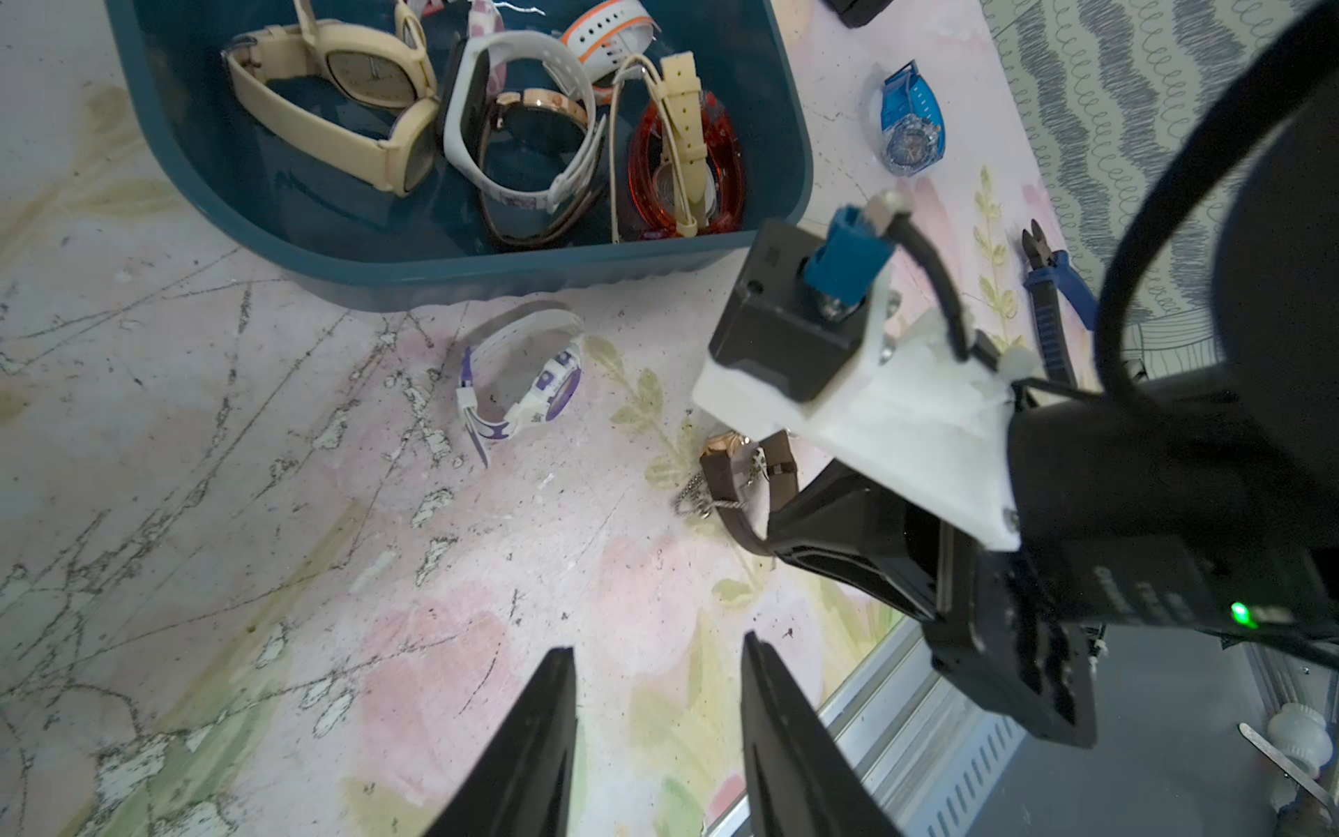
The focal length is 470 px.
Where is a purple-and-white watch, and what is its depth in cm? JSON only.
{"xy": [551, 390], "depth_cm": 19.2}
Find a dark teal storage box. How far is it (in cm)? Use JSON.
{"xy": [258, 176], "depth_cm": 17.7}
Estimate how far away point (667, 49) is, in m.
0.273
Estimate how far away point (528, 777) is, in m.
0.065
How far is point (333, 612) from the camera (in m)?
0.173
